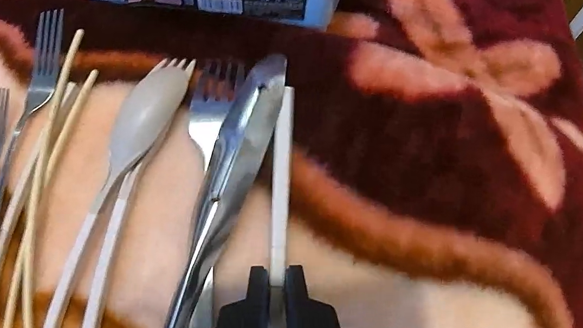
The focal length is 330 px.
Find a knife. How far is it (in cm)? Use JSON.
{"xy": [249, 122], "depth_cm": 13.5}
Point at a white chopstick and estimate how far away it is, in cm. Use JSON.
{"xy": [282, 146], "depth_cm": 13.8}
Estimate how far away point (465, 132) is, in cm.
14.3
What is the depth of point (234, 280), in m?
0.13
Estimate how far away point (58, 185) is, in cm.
14.3
